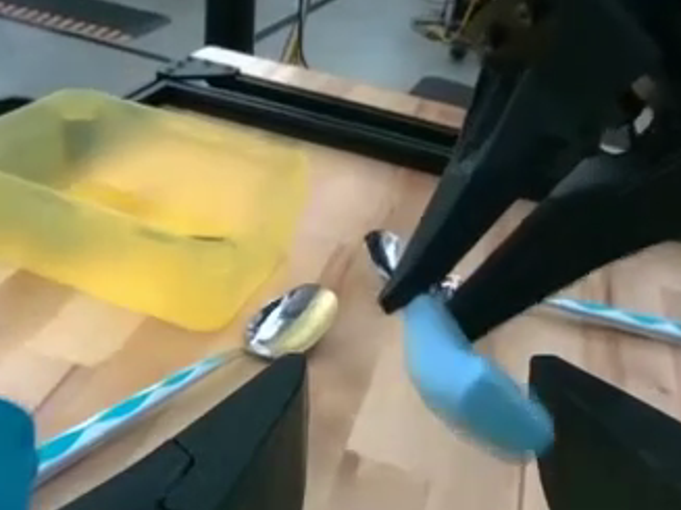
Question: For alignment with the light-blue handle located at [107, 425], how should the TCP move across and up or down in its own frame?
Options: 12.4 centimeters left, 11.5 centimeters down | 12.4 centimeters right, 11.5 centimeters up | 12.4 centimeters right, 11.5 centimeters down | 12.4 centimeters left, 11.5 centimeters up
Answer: 12.4 centimeters left, 11.5 centimeters down

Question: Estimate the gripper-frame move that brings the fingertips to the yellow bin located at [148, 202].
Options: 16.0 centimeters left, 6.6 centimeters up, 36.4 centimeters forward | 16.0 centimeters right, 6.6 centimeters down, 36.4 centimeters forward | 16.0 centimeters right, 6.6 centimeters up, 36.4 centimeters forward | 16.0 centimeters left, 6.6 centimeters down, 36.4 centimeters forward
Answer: 16.0 centimeters left, 6.6 centimeters down, 36.4 centimeters forward

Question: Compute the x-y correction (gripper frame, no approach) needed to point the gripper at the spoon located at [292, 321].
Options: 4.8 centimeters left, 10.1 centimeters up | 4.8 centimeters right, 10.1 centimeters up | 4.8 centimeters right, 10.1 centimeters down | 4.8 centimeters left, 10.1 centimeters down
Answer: 4.8 centimeters left, 10.1 centimeters down

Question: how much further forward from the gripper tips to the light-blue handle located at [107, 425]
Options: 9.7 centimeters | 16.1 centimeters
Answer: 16.1 centimeters

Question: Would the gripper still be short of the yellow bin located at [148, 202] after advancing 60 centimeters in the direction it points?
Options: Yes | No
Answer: No

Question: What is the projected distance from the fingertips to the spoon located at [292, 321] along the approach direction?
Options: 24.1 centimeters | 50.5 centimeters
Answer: 24.1 centimeters

